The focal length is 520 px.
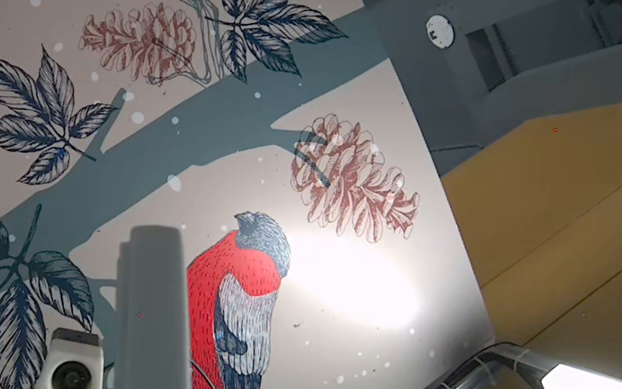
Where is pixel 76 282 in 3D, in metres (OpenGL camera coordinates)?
(-0.327, -0.117, -0.680)

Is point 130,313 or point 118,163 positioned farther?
point 118,163

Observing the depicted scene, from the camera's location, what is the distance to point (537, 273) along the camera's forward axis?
126.2 centimetres

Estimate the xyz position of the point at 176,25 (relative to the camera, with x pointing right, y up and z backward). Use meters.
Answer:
(-0.197, 0.233, -0.746)

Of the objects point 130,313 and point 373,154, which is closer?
point 130,313

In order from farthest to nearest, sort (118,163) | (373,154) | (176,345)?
1. (373,154)
2. (118,163)
3. (176,345)

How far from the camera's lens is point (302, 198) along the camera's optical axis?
83.9 cm

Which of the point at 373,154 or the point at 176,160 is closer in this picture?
the point at 176,160

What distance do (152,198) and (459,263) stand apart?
535 millimetres

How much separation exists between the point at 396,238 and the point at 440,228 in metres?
0.081

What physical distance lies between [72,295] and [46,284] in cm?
4.0

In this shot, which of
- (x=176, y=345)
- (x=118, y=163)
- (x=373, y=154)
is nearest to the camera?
(x=176, y=345)

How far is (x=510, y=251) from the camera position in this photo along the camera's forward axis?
137.3 centimetres

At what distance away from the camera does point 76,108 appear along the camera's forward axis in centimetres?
67.8

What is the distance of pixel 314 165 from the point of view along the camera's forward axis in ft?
2.777

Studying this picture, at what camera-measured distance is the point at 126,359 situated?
7.6 cm

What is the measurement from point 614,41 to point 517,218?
100.0cm

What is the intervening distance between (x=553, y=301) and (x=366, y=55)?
0.654 m

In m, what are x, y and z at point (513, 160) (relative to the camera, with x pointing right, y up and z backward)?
(0.589, 0.100, -1.924)

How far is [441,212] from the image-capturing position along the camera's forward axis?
3.158 feet

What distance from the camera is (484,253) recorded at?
1427 mm

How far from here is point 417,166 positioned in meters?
0.932

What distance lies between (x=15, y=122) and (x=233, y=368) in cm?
47.0
